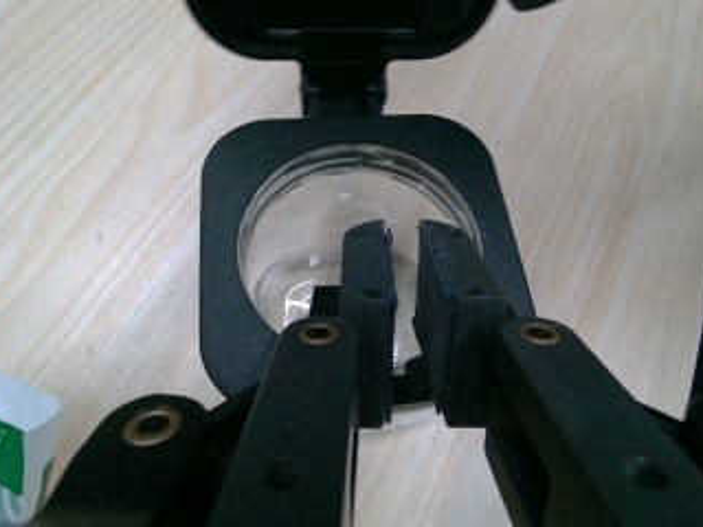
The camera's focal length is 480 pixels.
How far is point 686,264 from where the picture was taken? Tell me briefly. -> Roughly 0.210 m from the viewpoint.
Find the depth of point 603,405. Tell me briefly. -> Point 603,405 sits about 0.055 m away.
checking depth order, point 673,102 or point 400,187 nearer the camera? Tell me briefly. -> Point 400,187 is closest.
